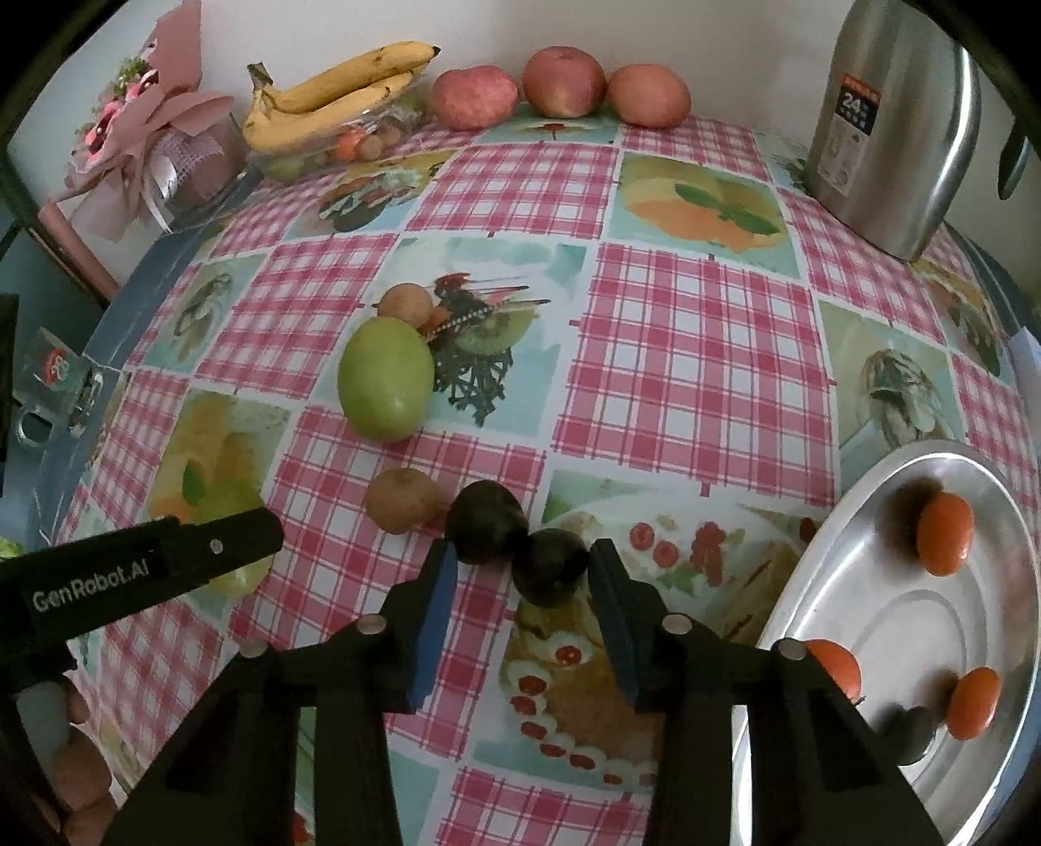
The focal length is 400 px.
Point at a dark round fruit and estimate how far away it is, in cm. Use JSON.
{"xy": [486, 524], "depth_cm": 12.3}
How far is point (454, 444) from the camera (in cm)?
15.8
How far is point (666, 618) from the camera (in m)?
0.076
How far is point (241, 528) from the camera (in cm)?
11.6
